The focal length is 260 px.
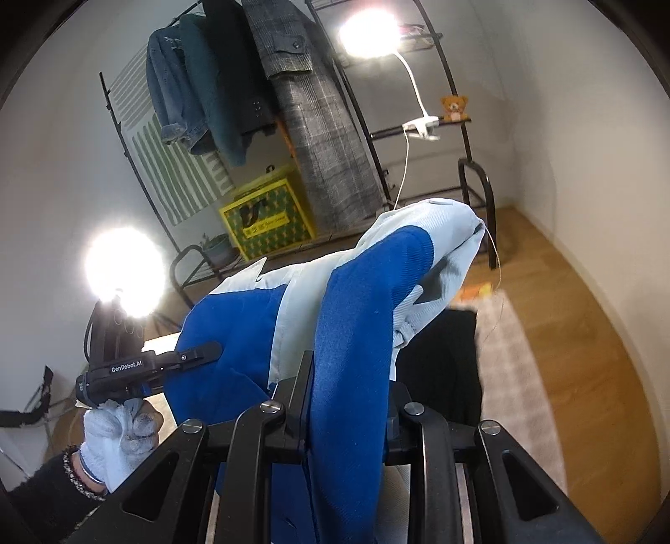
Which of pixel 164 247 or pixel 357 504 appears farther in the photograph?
pixel 164 247

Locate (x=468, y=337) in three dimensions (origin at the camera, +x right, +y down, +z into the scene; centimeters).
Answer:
(17.0, 5.9, 30.2)

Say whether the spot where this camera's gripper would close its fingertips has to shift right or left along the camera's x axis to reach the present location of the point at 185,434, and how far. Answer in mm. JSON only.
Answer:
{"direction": "left", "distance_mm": 48}

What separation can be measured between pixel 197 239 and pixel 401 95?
1.278m

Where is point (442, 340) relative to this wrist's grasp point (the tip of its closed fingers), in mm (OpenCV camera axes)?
(130, 23, 170)

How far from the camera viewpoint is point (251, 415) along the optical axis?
74 mm

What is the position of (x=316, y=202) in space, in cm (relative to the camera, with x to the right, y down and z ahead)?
(-5.9, -26.2, 72.7)

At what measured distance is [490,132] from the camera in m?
0.985

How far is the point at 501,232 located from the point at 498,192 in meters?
0.331

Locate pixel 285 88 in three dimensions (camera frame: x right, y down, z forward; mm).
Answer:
(-136, -538, 518)

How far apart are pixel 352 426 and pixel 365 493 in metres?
0.023

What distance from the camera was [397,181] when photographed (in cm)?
124.5

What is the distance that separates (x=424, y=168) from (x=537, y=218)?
0.650 meters

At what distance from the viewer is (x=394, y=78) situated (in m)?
0.891

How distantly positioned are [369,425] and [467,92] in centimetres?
145.9

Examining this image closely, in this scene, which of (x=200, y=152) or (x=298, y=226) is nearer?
(x=200, y=152)

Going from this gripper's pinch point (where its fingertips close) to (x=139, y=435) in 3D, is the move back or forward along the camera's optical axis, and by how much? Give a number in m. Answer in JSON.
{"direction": "forward", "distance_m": 0.035}

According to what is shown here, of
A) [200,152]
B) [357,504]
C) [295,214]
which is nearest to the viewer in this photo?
[357,504]

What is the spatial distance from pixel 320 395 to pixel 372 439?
2.5 centimetres

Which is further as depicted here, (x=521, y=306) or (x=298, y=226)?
(x=298, y=226)

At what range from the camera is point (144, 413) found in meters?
0.177

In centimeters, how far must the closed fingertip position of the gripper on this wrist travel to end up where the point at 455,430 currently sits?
7.1

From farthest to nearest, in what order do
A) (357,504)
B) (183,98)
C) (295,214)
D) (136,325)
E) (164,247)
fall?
(164,247) → (295,214) → (183,98) → (136,325) → (357,504)

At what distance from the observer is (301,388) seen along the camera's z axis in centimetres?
9.2

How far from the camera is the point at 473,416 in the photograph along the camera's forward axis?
225mm

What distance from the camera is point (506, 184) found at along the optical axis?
44.90 inches

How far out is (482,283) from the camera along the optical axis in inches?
33.76
